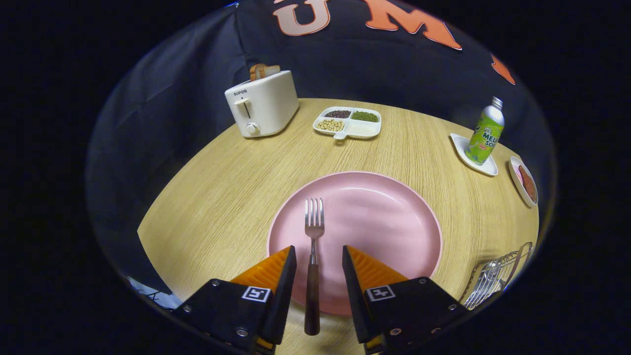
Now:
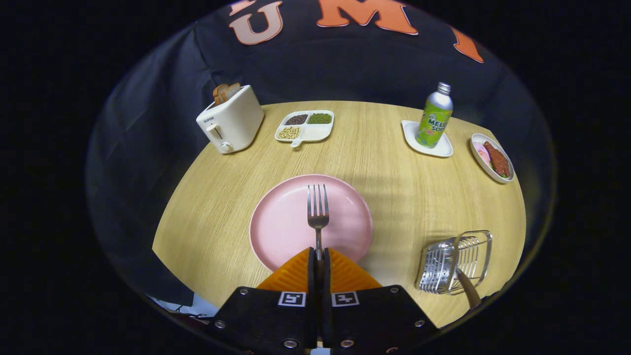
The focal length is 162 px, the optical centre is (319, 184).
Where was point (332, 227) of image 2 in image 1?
[388, 243]
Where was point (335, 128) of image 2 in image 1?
[383, 129]
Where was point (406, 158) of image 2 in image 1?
[460, 171]
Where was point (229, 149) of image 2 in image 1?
[255, 131]
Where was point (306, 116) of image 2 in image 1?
[349, 112]
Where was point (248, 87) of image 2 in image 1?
[288, 72]
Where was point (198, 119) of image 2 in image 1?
[227, 92]
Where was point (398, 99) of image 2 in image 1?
[438, 113]
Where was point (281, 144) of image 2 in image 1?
[319, 136]
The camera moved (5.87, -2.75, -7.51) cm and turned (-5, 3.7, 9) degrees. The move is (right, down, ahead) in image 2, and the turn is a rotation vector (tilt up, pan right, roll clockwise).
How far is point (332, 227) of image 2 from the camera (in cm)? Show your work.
Same point in image 1: (388, 243)
Lens distortion: too large to triangulate
Estimated depth ≈ 25.0 cm
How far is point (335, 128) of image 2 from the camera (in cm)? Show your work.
Same point in image 1: (383, 129)
Lens distortion: too large to triangulate
Estimated depth ≈ 40.8 cm
